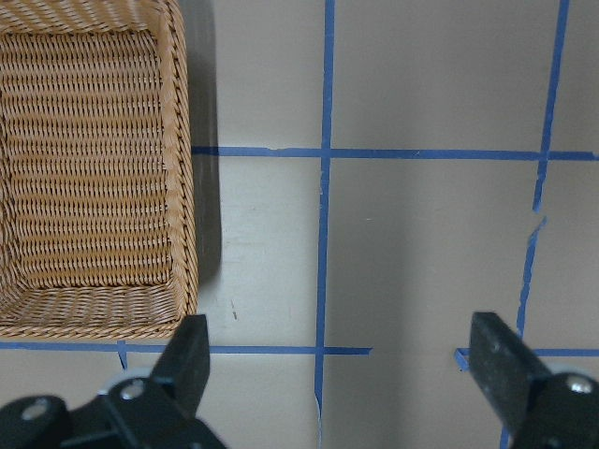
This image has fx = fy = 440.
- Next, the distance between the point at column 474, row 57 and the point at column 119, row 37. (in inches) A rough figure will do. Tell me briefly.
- Roughly 14in.
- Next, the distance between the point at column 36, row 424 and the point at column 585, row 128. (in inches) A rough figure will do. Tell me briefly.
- Roughly 21in.
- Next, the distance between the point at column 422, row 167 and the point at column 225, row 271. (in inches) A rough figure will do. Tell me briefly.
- Roughly 10in.
